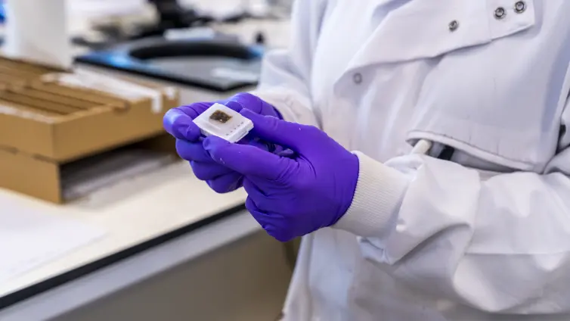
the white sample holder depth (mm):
850
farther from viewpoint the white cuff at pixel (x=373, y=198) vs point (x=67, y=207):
point (x=67, y=207)
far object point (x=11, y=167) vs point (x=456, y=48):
point (x=11, y=167)
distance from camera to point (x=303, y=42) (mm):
1114
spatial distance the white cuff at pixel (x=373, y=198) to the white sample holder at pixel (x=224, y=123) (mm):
163
